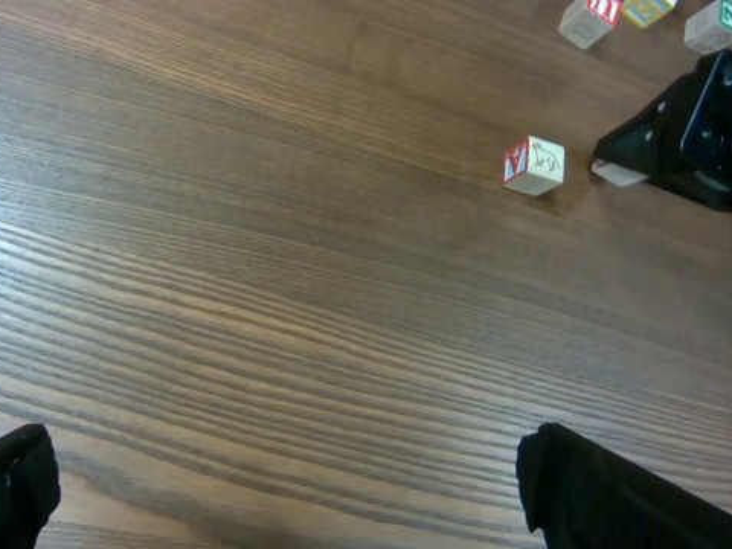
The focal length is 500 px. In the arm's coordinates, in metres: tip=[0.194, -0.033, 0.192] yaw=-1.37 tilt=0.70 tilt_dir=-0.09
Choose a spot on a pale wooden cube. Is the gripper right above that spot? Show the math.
Pale wooden cube: pixel (536, 157)
Spot straight below the gripper: (209, 402)
Offset right in the picture ≈ 0.217 m
Offset up in the picture ≈ 0.170 m
Picture right, in the arm's axes = (cos(yaw), sin(yaw)) = (cos(-1.37), sin(-1.37)) = (0.199, -0.980)
Picture up, in the arm's axes = (-sin(yaw), cos(yaw)) = (0.980, 0.199)
Move = offset right · picture right + offset up · picture up = 0.217 · (0.199, -0.980) + 0.170 · (0.980, 0.199) = (0.210, -0.179) m
Target = tip + move = (0.194, -0.033) + (0.210, -0.179) = (0.404, -0.212) m
Length of the move = √(0.210² + (-0.179)²) = 0.276 m
Lined up (within 0.02 m)? 0.276 ≥ 0.02, so no
